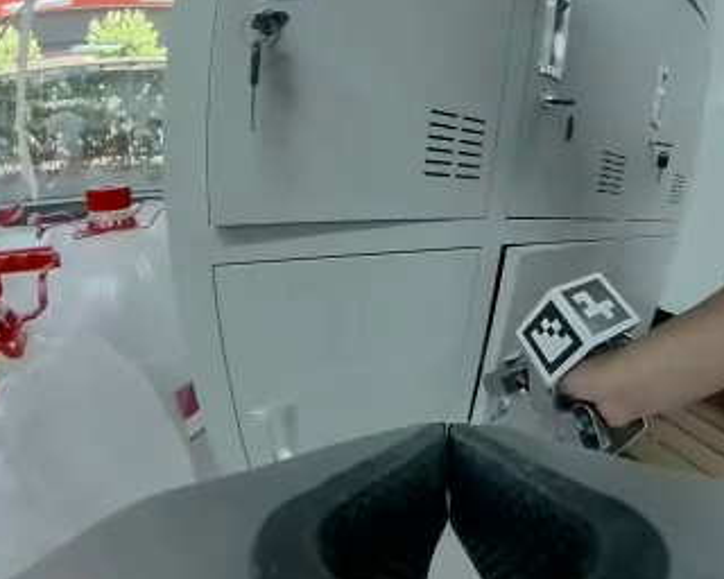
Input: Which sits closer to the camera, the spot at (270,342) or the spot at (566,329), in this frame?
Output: spot at (566,329)
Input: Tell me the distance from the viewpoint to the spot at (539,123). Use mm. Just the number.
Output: 317
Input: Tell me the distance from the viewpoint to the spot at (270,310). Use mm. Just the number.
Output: 291
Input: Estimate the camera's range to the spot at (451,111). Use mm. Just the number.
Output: 277
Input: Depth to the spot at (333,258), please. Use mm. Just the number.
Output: 294
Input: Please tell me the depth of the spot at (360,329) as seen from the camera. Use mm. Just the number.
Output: 333
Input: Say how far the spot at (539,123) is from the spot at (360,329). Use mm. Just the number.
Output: 296
